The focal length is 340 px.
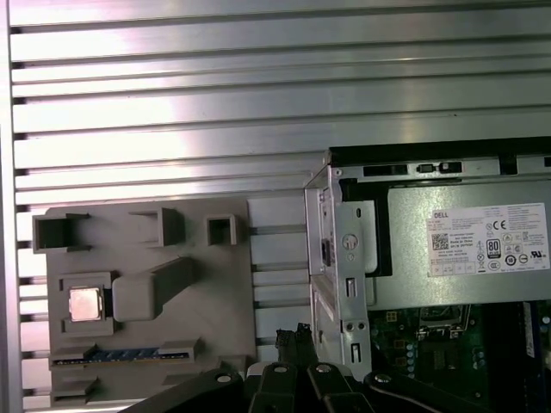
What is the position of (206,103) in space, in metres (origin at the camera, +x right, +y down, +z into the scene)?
(-0.078, -0.119, 0.378)

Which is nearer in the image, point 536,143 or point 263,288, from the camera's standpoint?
point 536,143

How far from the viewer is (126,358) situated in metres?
0.339

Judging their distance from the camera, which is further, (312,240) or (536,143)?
(312,240)

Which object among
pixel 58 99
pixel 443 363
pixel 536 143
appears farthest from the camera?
pixel 58 99

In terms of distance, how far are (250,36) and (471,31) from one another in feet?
0.826

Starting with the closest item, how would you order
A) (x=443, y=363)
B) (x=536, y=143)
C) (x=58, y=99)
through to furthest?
1. (x=536, y=143)
2. (x=443, y=363)
3. (x=58, y=99)

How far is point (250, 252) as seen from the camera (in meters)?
0.372

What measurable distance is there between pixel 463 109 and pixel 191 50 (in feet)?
1.028

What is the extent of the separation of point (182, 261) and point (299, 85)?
228mm

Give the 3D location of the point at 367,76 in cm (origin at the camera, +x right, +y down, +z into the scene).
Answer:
(10.3, -15.1, 38.1)

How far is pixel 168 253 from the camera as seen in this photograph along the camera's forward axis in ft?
1.197

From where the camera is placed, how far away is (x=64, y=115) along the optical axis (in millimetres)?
377

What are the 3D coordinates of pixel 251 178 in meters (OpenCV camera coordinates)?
(-0.026, -0.035, 0.375)

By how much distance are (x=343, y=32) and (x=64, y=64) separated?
318mm

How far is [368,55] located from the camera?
0.382 m

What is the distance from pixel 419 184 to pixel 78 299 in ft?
1.121

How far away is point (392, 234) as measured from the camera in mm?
213

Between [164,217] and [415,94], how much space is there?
303 mm

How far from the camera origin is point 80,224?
36.6 centimetres

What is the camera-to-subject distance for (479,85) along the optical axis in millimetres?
381

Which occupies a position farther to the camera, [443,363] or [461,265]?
[443,363]

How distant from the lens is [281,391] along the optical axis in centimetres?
9.3
